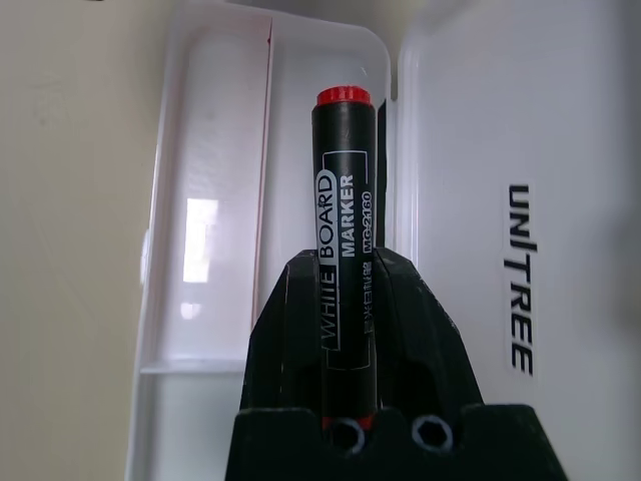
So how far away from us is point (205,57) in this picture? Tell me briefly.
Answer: Measured from the camera, point (205,57) is 15.7 centimeters away.
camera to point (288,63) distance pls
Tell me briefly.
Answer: Point (288,63) lies at roughly 16.1 centimeters from the camera.
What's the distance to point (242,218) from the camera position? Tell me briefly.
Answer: From the lens, point (242,218) is about 15.2 centimeters away.
